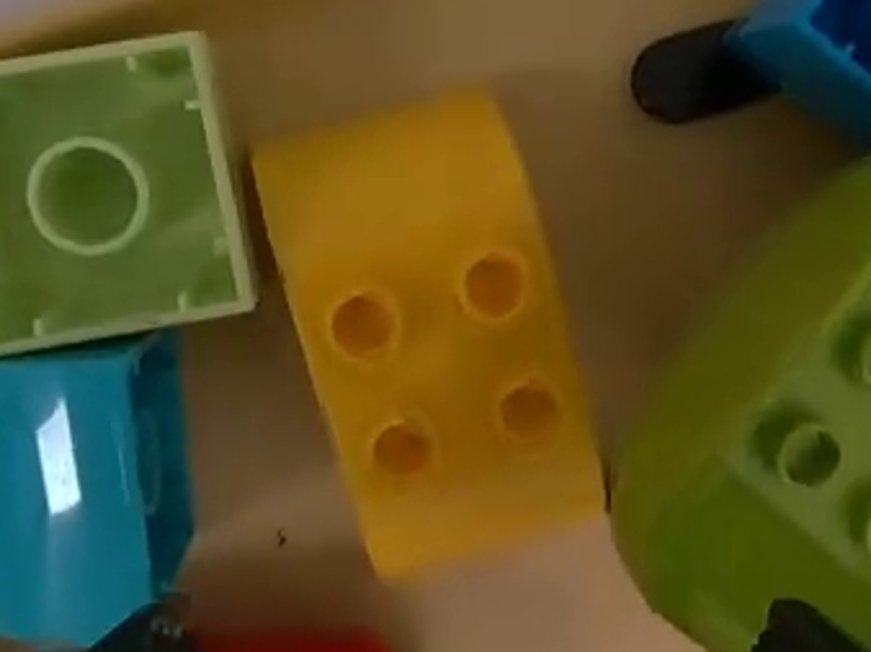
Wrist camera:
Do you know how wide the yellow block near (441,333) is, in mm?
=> 33mm
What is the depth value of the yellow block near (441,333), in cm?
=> 12.4cm
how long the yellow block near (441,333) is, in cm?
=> 5.9cm
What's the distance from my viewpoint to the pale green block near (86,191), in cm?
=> 11.9cm
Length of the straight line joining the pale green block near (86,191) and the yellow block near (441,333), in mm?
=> 46mm
